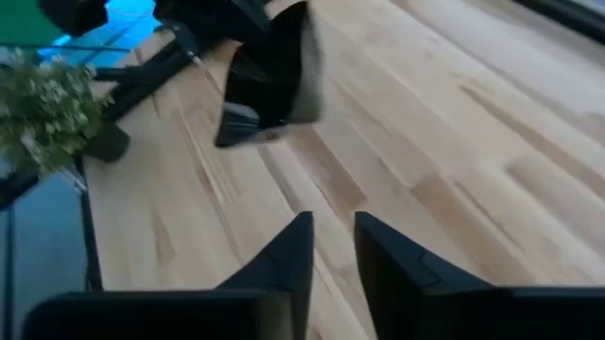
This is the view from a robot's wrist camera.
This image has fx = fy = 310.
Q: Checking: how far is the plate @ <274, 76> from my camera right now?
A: In camera coordinates, the plate @ <274, 76> has a depth of 8.2 inches.
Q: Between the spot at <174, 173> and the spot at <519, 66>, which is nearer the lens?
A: Looking at the spot at <519, 66> and the spot at <174, 173>, the camera sits closer to the spot at <519, 66>.
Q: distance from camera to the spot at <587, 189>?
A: The spot at <587, 189> lies at roughly 11.8 inches from the camera.
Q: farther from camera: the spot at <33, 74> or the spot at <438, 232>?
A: Given the spot at <33, 74> and the spot at <438, 232>, the farther one from the lens is the spot at <33, 74>.
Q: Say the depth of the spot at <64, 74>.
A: The camera sees the spot at <64, 74> at a depth of 17.5 inches.
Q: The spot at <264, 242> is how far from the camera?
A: From the viewpoint of this photo, the spot at <264, 242> is 15.8 inches away.
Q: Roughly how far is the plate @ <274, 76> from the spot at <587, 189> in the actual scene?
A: As the crow flies, the plate @ <274, 76> to the spot at <587, 189> is 12.7 inches.
